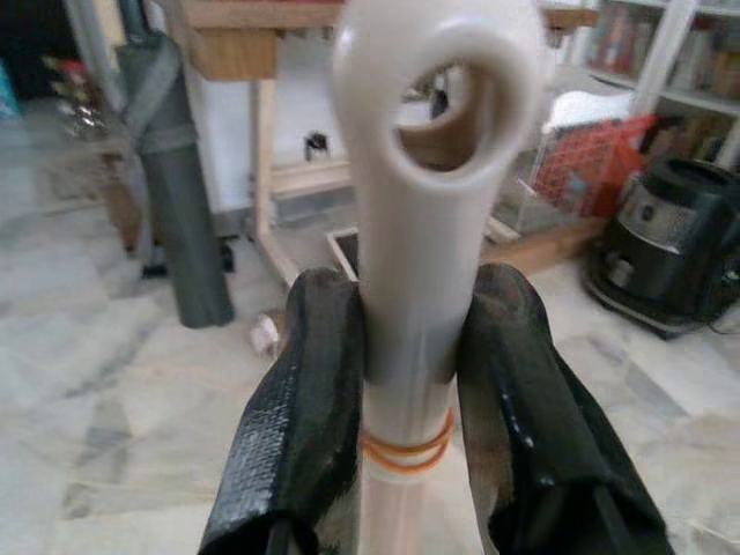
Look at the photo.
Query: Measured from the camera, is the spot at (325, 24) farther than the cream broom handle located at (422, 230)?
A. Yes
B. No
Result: A
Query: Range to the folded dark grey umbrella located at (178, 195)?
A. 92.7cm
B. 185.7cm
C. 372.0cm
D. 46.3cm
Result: A
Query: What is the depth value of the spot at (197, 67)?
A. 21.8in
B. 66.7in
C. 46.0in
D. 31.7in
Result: D
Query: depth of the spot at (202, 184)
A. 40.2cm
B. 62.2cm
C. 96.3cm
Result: C
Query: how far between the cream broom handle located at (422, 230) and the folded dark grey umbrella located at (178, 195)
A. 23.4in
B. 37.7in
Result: B
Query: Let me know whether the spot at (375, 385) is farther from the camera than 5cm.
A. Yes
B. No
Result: A
